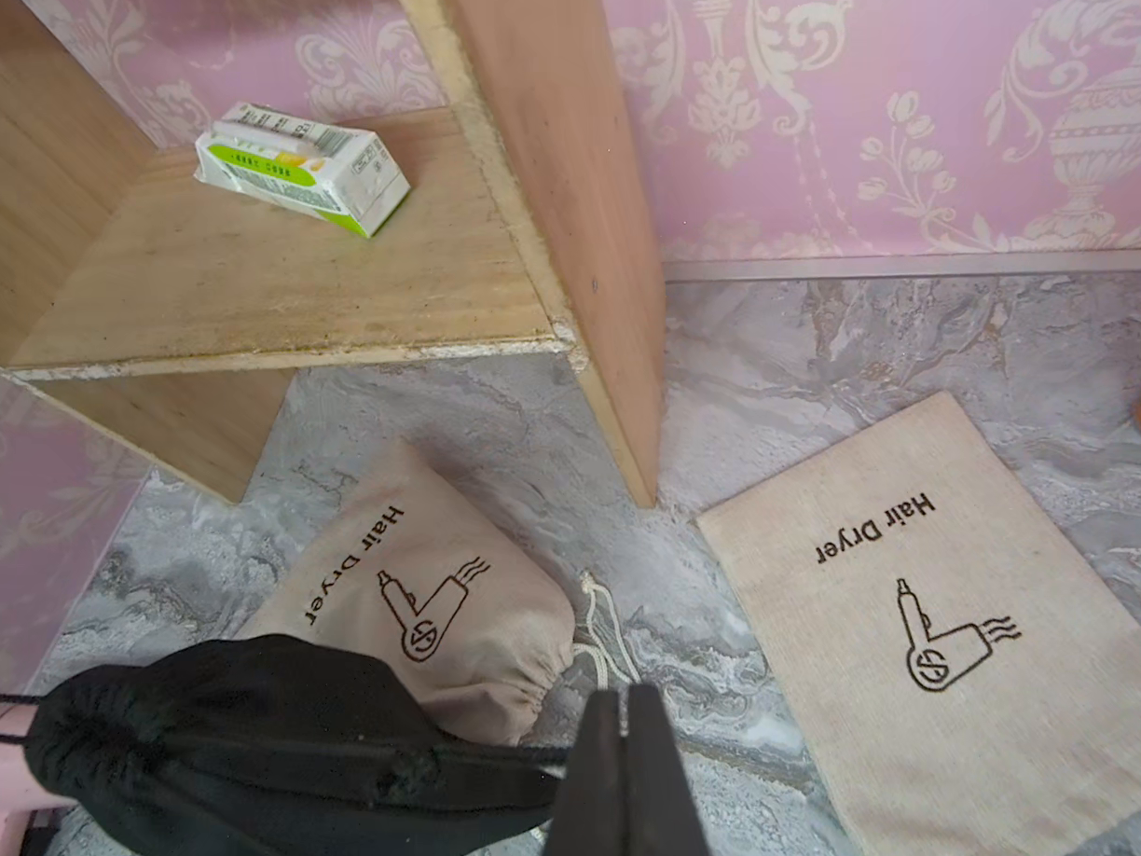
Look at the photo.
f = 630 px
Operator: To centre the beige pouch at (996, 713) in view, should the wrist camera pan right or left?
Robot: right
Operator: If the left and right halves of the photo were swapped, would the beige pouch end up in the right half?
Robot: no
